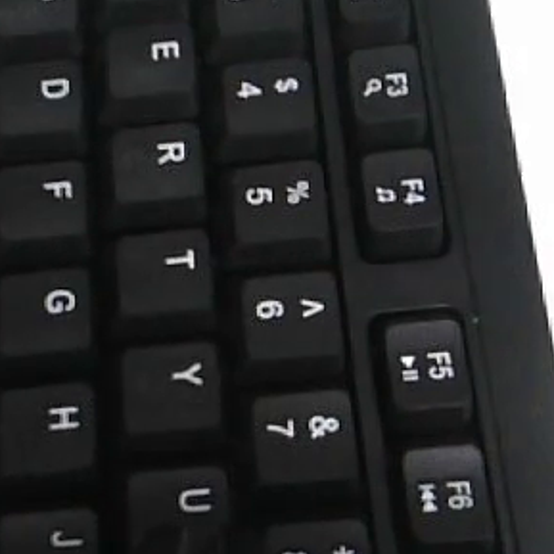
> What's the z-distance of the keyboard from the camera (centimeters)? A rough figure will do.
15 centimetres.
